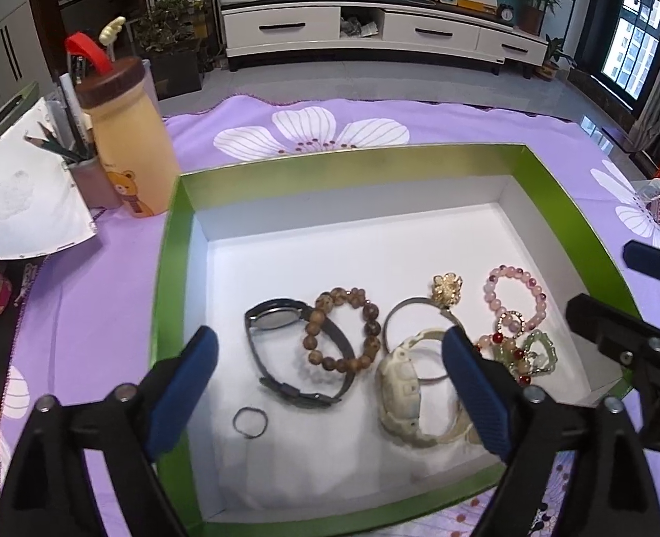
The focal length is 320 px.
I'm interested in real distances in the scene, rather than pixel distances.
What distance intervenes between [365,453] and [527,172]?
246mm

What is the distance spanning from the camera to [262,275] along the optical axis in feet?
0.744

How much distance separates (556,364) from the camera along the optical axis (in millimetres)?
185

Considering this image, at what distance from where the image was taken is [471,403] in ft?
0.272

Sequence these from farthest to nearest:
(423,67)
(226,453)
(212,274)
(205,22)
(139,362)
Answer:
(423,67) → (205,22) → (212,274) → (139,362) → (226,453)

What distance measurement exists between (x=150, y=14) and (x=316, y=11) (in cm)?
91.1

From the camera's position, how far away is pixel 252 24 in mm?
1186

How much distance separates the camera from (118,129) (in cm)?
18.8

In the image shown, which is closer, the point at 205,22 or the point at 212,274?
the point at 212,274

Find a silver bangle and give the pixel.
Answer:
(404, 326)

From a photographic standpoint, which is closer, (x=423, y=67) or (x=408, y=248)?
(x=408, y=248)

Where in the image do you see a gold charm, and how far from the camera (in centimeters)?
[448, 289], 20.7 centimeters

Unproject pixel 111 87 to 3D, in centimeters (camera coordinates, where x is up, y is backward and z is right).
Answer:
(12.7, -15.8, -15.9)

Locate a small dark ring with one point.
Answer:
[250, 421]

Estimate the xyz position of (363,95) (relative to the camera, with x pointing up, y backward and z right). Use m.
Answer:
(0.778, -1.265, 0.155)

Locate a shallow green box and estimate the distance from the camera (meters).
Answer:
(165,276), 0.148 meters

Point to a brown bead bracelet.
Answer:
(341,326)

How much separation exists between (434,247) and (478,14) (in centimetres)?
197.5

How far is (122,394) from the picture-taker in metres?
0.065

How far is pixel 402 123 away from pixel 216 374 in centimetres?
33.6

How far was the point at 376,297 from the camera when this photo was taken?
8.63 inches

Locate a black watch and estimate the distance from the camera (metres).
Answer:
[278, 314], 0.185 metres

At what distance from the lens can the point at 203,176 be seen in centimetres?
18.7
